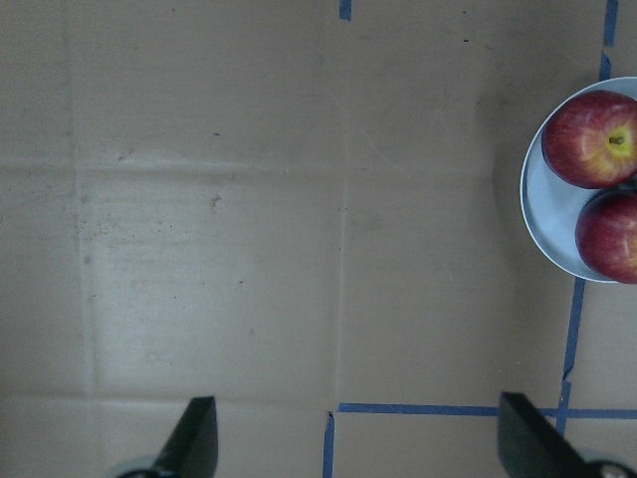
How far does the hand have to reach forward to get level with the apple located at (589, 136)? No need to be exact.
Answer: roughly 21cm
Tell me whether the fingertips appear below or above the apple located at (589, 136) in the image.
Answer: below
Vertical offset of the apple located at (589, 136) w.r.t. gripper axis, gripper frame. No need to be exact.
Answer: 11cm up
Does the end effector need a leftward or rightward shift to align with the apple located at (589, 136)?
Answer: right
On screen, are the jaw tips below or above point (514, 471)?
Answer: above
